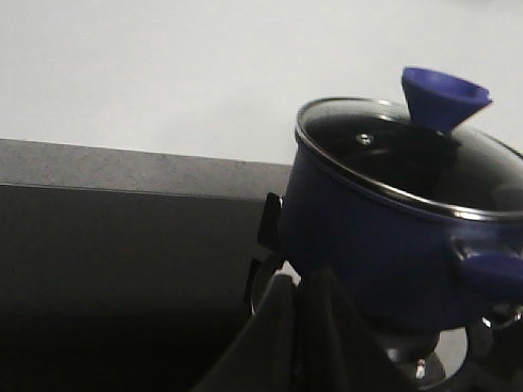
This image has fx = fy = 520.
1. remaining fingertip advance to the lid knob, in centimetres?
roughly 19.4 centimetres
2. Verify: TCP axis passes within 3.8 centimetres of the lid knob. Answer yes or no.
no
